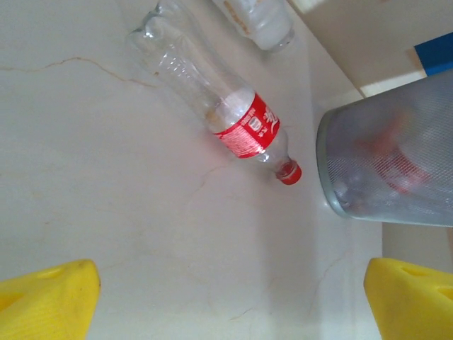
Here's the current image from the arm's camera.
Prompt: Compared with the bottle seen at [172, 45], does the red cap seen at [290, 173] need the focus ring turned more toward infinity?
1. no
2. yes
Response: 2

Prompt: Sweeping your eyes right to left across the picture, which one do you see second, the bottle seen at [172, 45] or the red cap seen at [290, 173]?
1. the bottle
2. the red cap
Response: 1

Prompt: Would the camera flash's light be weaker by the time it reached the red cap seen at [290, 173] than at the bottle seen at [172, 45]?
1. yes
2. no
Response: 1

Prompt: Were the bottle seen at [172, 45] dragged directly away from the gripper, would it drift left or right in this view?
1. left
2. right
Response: 1

